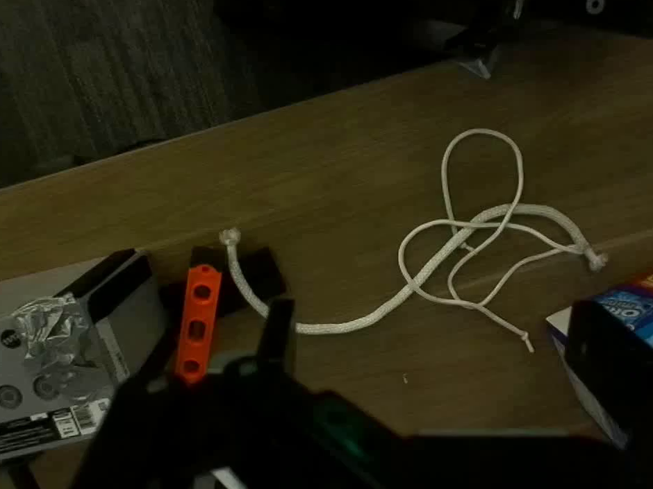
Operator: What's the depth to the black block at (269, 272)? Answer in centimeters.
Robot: approx. 67.6 cm
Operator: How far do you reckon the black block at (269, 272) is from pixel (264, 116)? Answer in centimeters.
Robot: approx. 20.1 cm
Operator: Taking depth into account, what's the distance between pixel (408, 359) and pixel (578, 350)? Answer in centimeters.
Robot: approx. 58.8 cm
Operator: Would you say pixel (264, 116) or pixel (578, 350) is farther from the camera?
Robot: pixel (264, 116)
